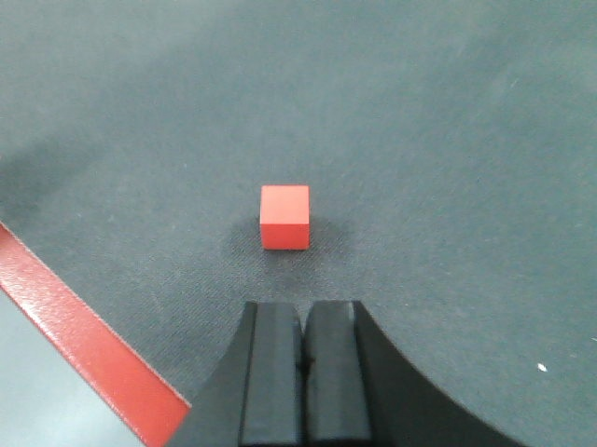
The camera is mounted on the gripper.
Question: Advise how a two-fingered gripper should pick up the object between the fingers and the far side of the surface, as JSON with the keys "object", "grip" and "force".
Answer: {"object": "small red block", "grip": "centre the fingers over the block and close them on two opposite side faces", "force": "gentle but firm"}

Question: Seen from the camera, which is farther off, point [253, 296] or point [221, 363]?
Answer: Between point [253, 296] and point [221, 363], the one lying at greater depth is point [253, 296].

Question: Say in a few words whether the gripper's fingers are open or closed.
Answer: Closed, or nearly so.

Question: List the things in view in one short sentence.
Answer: A small red block sits on a dark grey-green surface with a red strip along one edge, and dark gripper fingers show at the bottom.

